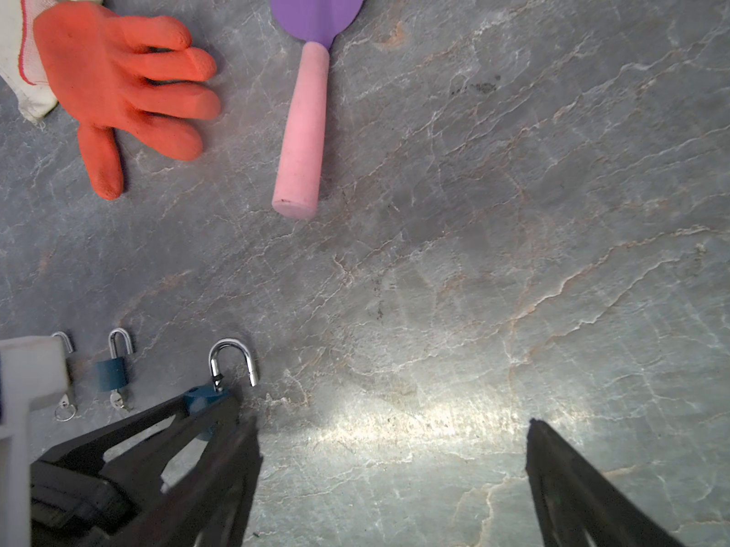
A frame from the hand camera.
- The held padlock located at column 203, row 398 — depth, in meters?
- 0.237 meters
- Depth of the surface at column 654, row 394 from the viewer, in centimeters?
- 14.9 centimeters
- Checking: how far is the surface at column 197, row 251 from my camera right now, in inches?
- 10.1 inches
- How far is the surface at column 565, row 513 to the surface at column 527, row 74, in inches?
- 7.3 inches
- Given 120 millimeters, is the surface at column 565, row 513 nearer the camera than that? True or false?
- true
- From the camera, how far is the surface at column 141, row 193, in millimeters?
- 274 millimeters
